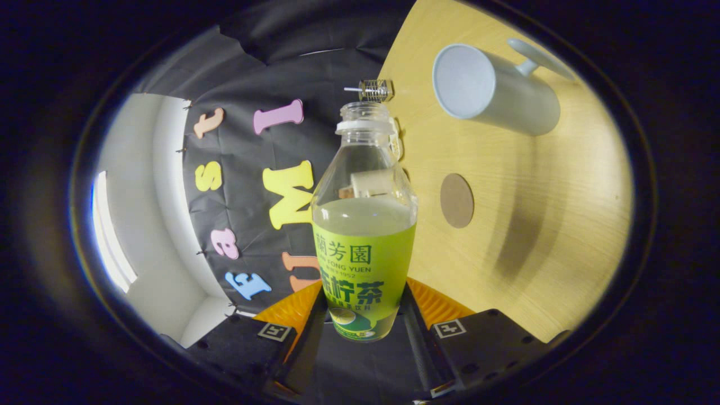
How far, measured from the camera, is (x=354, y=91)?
0.73m

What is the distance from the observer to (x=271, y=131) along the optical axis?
78.6cm

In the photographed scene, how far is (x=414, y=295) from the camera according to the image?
0.10 meters

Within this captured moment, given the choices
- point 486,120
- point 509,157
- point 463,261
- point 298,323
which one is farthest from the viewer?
point 463,261

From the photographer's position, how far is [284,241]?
3.012ft

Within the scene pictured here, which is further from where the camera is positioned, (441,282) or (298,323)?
(441,282)

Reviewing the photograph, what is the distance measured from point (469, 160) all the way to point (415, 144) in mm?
270

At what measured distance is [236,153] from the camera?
804 millimetres

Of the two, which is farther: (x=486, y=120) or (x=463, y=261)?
(x=463, y=261)

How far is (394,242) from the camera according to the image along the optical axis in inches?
3.21

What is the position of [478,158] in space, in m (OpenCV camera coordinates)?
(0.170, -0.083, 0.224)

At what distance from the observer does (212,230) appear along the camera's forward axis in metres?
0.88

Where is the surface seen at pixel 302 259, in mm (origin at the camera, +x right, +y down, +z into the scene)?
(-348, 338, 932)

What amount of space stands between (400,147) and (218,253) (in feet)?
4.44

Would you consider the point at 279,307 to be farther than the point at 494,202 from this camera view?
No

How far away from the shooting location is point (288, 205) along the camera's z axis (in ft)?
2.88

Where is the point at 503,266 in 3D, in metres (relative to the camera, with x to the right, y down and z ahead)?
(0.188, 0.095, 0.178)

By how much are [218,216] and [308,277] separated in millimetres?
731

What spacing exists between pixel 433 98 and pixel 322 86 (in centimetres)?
71.2

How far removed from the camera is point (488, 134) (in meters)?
0.18

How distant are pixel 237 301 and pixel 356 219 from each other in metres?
1.62

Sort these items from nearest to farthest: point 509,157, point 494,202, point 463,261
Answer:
point 509,157, point 494,202, point 463,261

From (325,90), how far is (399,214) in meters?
0.97
